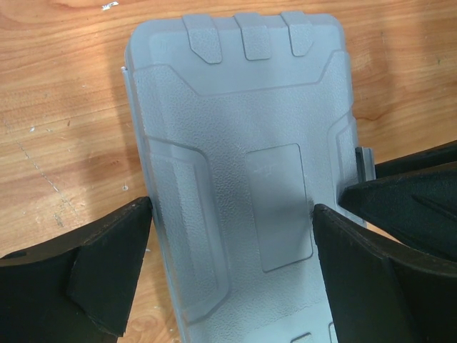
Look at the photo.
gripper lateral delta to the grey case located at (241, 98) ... Right by 0.004m.
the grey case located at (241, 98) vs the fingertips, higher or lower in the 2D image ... Higher.
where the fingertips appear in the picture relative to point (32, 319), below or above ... Above.
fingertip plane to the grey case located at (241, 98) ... 0.030m.
